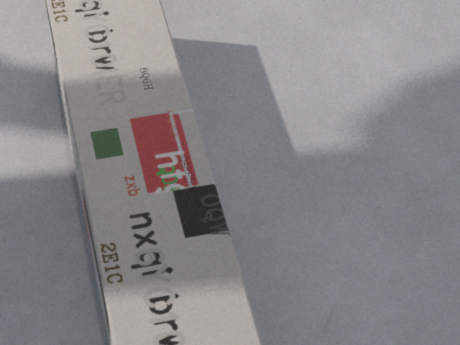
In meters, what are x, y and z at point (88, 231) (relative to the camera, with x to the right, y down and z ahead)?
(-0.051, 0.022, 0.424)

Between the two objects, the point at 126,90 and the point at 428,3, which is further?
the point at 428,3

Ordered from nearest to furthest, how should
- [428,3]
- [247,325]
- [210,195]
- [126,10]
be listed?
[247,325] → [210,195] → [126,10] → [428,3]

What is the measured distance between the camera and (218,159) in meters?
0.466

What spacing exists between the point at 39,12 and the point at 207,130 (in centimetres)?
10.5

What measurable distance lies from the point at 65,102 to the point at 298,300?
11.5 centimetres

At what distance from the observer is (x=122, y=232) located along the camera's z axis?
393 mm

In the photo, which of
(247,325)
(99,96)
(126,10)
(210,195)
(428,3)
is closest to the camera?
(247,325)

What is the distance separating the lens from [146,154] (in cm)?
41.7

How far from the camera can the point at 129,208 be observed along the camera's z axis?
400 millimetres

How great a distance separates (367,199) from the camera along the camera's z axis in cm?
45.3

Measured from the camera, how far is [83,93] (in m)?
0.437

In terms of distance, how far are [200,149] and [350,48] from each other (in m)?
0.120

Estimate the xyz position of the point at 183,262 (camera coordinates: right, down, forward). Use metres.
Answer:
(-0.015, 0.030, 0.385)

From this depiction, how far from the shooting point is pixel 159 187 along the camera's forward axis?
1.334 ft

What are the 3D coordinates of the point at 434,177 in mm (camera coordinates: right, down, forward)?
(81, 2, 461)

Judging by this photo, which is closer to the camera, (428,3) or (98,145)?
(98,145)

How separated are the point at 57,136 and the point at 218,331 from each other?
0.462 feet

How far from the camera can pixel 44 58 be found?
0.503m

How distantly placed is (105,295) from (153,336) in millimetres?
23

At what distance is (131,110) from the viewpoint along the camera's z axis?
431 mm

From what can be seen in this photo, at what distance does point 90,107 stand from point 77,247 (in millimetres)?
53
